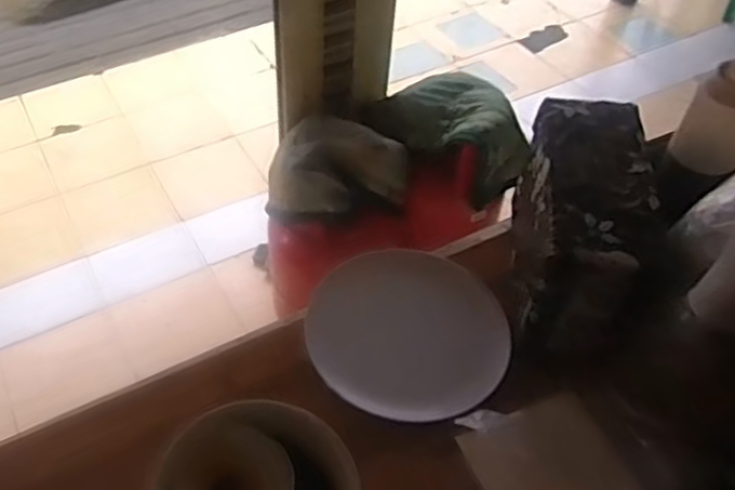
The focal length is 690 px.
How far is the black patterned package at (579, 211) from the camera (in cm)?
73.4
